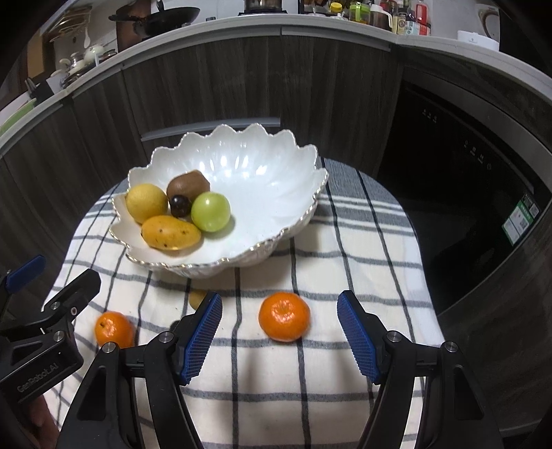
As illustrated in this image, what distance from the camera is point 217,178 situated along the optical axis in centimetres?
33.9

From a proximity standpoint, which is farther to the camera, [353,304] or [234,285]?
[234,285]

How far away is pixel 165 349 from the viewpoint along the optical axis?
0.214ft

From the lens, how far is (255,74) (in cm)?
54.3

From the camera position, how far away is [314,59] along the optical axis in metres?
0.493

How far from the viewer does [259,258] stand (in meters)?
0.195

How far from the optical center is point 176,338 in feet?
0.238

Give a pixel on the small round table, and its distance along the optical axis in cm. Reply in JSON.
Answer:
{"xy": [396, 276], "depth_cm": 22.7}

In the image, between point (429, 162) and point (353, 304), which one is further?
point (429, 162)

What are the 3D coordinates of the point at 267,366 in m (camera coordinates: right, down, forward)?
(-0.011, 0.118, 0.170)

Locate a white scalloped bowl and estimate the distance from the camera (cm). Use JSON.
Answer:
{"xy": [276, 180], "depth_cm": 31.6}

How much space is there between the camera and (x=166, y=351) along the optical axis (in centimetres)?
6.5

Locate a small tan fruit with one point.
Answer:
(197, 298)

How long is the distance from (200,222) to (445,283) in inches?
21.17

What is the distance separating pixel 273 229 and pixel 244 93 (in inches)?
23.46

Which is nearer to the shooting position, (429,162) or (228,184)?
(228,184)

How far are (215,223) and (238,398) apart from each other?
188 mm

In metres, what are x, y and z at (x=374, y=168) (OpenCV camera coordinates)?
(0.405, -0.294, 0.805)

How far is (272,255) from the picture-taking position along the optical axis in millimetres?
248

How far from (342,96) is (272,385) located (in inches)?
30.74
